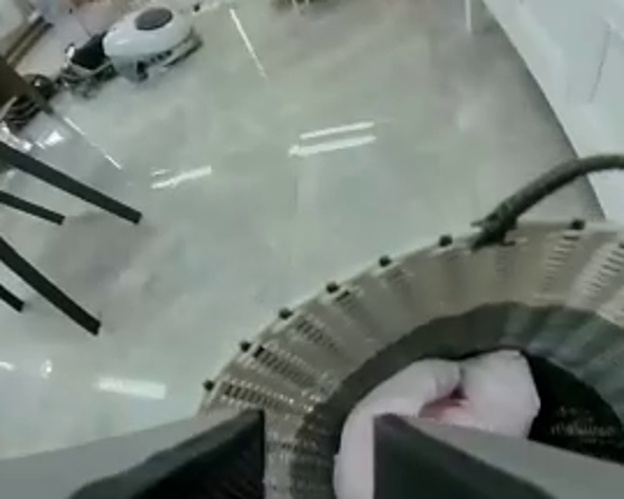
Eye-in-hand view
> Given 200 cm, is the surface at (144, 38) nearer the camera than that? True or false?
true
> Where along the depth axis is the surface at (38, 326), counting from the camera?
The distance between the lens and the surface at (38, 326) is 95.5 cm.
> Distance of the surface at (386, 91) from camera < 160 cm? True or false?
true
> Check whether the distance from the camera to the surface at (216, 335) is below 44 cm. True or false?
false
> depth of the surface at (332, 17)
Relative to the camera, the surface at (332, 17) sits at a depth of 122.7 cm.
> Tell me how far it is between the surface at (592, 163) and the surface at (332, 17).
Straight-line distance, the surface at (592, 163) to the surface at (332, 17): 138.6 cm.
